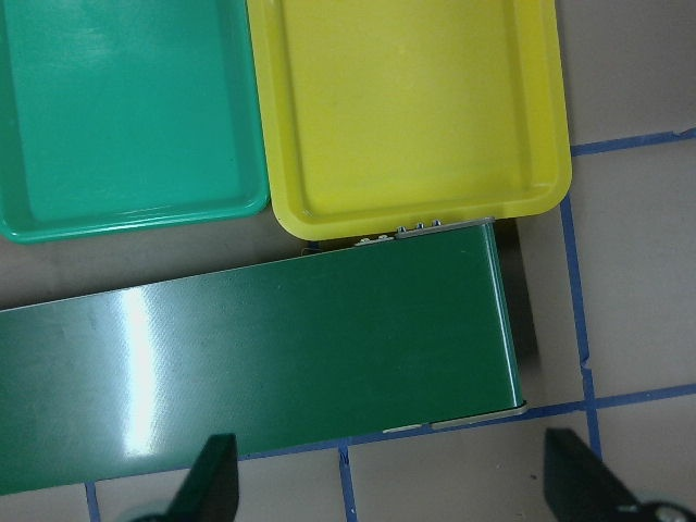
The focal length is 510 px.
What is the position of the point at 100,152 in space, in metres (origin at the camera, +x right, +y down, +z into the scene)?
(-0.232, -0.101, 0.470)

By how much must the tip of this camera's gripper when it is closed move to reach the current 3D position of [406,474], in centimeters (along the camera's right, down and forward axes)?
(4.1, 14.6, 32.2)

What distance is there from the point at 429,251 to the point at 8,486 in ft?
1.293

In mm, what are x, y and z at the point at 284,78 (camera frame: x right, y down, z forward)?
(-60, -166, 459)

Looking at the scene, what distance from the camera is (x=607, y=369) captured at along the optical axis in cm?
47.9

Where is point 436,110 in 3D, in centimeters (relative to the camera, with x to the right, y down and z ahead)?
(8.0, -14.0, 46.9)

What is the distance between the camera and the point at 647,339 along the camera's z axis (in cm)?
47.8

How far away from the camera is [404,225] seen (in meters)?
0.445

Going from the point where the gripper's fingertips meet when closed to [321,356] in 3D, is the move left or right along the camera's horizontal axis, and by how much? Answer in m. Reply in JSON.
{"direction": "left", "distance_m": 0.035}

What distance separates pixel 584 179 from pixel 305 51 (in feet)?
0.936

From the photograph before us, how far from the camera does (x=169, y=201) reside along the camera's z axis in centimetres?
47.2

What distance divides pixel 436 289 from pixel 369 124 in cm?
17.1

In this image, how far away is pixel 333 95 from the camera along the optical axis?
468 mm

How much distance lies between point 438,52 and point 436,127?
0.069 metres

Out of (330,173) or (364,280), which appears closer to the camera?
(364,280)

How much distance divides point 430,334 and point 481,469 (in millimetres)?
170

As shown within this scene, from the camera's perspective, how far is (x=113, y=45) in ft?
1.530

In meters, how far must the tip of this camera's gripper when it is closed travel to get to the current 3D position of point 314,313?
0.251

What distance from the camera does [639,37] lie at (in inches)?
18.34

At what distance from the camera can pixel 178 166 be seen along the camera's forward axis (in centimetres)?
47.0

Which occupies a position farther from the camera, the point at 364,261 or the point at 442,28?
the point at 442,28

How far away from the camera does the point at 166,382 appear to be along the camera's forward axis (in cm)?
41.0

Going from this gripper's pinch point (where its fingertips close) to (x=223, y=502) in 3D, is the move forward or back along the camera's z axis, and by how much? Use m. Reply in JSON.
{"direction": "back", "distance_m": 0.031}

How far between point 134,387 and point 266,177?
0.679 ft
